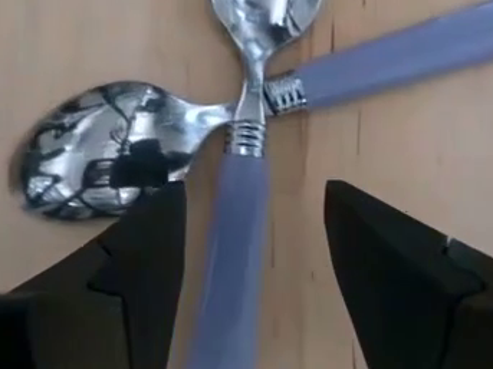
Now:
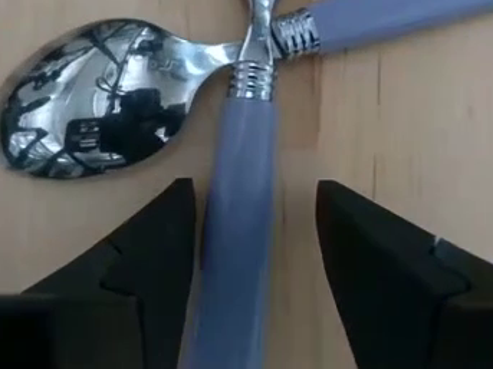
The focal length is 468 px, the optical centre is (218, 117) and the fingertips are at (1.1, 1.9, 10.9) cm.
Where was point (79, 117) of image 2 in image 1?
[92, 165]
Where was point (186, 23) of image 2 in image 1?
[186, 85]
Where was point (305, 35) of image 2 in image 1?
[293, 94]
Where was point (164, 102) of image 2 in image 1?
[167, 150]
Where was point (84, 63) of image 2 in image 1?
[97, 118]
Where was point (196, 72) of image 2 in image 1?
[195, 126]
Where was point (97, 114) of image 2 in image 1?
[107, 163]
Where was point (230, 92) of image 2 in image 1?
[226, 149]
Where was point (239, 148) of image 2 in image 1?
[233, 197]
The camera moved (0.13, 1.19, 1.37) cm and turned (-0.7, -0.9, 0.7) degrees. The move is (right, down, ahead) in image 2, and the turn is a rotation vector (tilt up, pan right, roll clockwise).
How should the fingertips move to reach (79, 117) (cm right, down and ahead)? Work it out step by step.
Match in image 1: (92, 165)
Lens distortion: small
With the camera's turn undone = (92, 165) rotated by (0.7, 0.9, -0.7) degrees = (101, 161)
Disparity in y = 161 - 117 = 44 px
Pixels from centre = 161 - 117 = 44 px
Depth = (focal length · move down - pixels from centre · move ahead) / disparity = (468 · 1.19 - 44 · 1.37) / 44 = (556.92 - 60.28) / 44 = 496.64 / 44 = 11.3 cm
Right of the camera = (x - centre x) · depth / focal length = (79 - 218) · 11.3 / 468 = -3.4 cm
Down from the camera = (y - centre y) · depth / focal length = (117 - 117) · 11.3 / 468 = 0.0 cm
Offset = (right, down, depth) - fingertips = (-3.4, 0.0, 11.3) - (1.1, 1.9, 10.9) = (-4.5, -1.9, 0.4) cm
If I closed now, would that point be between the fingertips? maybe
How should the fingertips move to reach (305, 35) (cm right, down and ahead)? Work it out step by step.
Match in image 1: (293, 94)
Lens distortion: small
With the camera's turn undone = (293, 94) rotated by (0.7, 0.9, -0.7) degrees = (300, 87)
Disparity in y = 87 - 35 = 52 px
Pixels from centre = 87 - 117 = -30 px
Depth = (focal length · move down - pixels from centre · move ahead) / disparity = (468 · 1.19 - (-30) · 1.37) / 52 = (556.92 - (-41.1)) / 52 = 598.02 / 52 = 11.5 cm
Right of the camera = (x - centre x) · depth / focal length = (305 - 218) · 11.5 / 468 = 2.1 cm
Down from the camera = (y - centre y) · depth / focal length = (35 - 117) · 11.5 / 468 = -2.0 cm
Offset = (right, down, depth) - fingertips = (2.1, -2.0, 11.5) - (1.1, 1.9, 10.9) = (1.0, -3.9, 0.6) cm
If I closed now, would that point be between the fingertips? no
